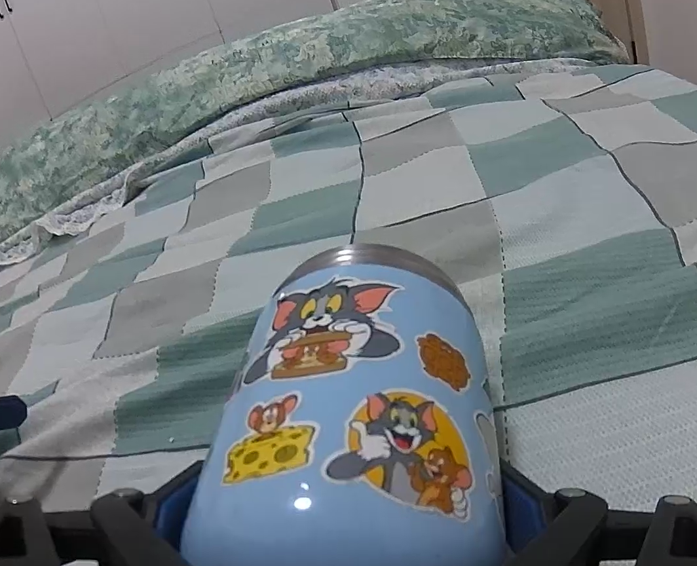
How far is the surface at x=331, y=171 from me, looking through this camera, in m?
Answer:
Roughly 0.467 m.
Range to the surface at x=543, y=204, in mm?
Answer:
Roughly 287 mm.
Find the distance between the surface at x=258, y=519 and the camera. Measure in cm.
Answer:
Roughly 7.8 cm.
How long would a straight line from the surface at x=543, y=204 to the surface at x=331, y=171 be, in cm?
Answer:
Roughly 23.4 cm.
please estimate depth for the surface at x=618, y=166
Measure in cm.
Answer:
Roughly 29.6 cm.
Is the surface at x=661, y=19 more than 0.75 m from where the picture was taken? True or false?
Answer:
True.
